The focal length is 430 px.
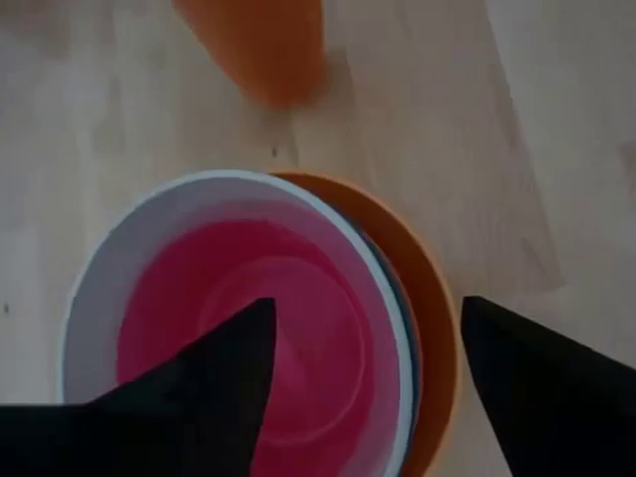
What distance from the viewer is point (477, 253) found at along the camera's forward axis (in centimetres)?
23.1

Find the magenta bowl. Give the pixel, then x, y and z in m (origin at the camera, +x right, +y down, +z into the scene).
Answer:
(314, 331), at (-0.002, 0.047, 0.214)

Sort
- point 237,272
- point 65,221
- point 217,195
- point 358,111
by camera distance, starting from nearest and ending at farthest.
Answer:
1. point 217,195
2. point 237,272
3. point 358,111
4. point 65,221

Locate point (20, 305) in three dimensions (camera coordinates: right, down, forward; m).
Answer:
(-0.226, 0.051, 0.327)

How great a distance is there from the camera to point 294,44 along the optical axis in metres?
0.222

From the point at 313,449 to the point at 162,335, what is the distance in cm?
9.1

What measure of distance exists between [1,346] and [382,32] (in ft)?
1.168

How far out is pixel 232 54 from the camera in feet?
0.726

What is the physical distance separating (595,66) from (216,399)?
25.7cm

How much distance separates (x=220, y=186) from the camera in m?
0.178

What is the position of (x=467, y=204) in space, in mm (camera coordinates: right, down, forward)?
(83, -19, 236)

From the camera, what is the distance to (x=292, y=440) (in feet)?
0.680

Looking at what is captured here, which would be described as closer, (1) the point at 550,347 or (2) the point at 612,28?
(1) the point at 550,347

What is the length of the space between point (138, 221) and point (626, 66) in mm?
256

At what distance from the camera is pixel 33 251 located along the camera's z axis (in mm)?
331

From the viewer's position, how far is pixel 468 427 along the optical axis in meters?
0.220

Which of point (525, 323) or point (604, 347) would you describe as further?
point (604, 347)

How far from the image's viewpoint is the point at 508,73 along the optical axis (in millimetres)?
239
